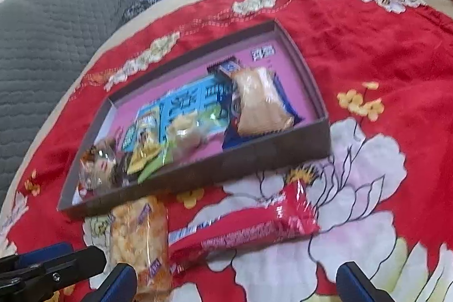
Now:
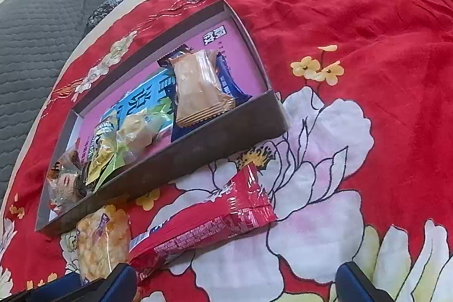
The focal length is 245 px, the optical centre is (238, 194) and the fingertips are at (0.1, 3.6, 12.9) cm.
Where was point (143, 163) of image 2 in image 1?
[194, 163]
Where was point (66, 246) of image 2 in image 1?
[90, 230]
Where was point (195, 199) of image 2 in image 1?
[241, 203]
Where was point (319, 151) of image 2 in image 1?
[360, 177]
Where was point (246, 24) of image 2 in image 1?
[299, 50]
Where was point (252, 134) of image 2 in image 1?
[299, 153]
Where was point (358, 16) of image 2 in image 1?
[397, 58]
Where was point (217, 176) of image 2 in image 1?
[264, 185]
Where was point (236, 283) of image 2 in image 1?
[275, 282]
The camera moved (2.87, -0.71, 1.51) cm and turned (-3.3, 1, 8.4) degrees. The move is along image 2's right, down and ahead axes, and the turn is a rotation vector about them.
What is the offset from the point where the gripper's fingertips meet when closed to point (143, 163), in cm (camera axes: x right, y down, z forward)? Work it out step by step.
Same point in image 1: (194, 163)
Lens distortion: too large to triangulate
Estimated depth ≈ 15.9 cm
Right of the camera ≈ -6.5 cm
Down from the camera ≈ -2.1 cm
Offset = (right, down, depth) - fingertips = (-6.5, -2.1, 15.9) - (0.1, 3.6, 12.9) = (-6.6, -5.7, 3.0) cm
If I closed now, would that point be between the fingertips? no
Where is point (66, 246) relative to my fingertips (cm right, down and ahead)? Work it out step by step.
Same point in image 1: (90, 230)
Lens distortion: too large to triangulate
Estimated depth ≈ 21.9 cm
Right of the camera ≈ -19.0 cm
Down from the camera ≈ 5.8 cm
Offset = (right, down, depth) - fingertips = (-19.0, 5.8, 21.9) - (0.1, 3.6, 12.9) = (-19.1, 2.2, 9.0) cm
If I closed now, would that point be between the fingertips? no
